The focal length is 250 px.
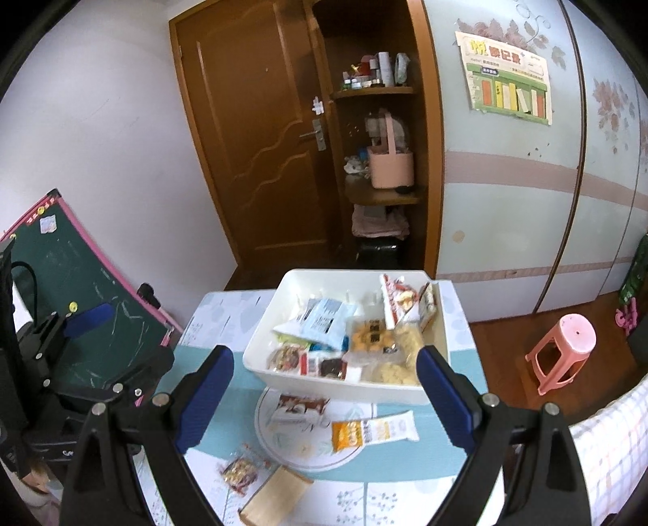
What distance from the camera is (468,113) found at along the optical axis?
0.567m

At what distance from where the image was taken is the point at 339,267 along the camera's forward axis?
171.9 centimetres

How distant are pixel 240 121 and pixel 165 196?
623 mm

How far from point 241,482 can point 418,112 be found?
1016 mm

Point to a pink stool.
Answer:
[565,352]

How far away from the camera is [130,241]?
859 millimetres

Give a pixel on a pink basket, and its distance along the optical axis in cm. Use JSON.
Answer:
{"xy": [391, 164], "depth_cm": 86.3}

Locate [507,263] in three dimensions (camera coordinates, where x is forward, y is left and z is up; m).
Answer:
(0.912, -0.840, 0.070)

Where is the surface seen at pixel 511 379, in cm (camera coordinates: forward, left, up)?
(86.5, -89.9, -48.9)

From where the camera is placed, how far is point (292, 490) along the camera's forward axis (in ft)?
0.821

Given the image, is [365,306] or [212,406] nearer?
[212,406]

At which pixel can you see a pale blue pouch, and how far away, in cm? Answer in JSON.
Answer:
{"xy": [324, 321], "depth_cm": 45.0}

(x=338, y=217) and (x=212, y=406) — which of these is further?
(x=338, y=217)

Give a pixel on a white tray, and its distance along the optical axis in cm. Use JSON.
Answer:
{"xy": [336, 384], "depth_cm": 31.8}

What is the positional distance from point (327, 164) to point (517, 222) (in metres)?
1.062

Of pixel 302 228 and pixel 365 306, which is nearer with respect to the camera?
pixel 365 306

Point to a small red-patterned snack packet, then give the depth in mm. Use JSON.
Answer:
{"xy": [239, 474], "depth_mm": 259}

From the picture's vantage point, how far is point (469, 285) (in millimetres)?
1017

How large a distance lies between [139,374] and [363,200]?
3.000ft

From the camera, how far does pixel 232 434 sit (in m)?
0.340

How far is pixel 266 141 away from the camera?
1275mm

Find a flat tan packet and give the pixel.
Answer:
(276, 496)

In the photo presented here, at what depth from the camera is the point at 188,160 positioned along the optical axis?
123.2 cm
